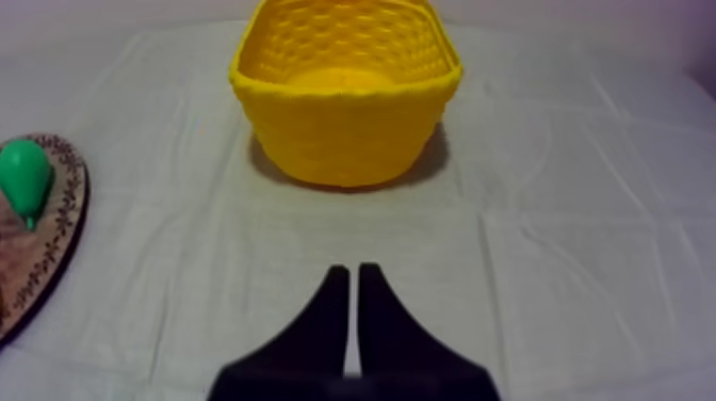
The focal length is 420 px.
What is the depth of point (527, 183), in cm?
35.2
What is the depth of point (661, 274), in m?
0.292
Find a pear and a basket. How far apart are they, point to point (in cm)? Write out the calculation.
Pear: at (23, 176), depth ≈ 27.7 cm
Basket: at (346, 95), depth ≈ 25.9 cm
Gap across the image ≈ 30.1 cm
Depth gap = 27.7 - 25.9 = 1.8 cm
Total distance = √(gap across the image² + depth gap²) = √(30.1² + 1.8²) = 30.2 cm
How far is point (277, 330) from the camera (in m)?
0.254
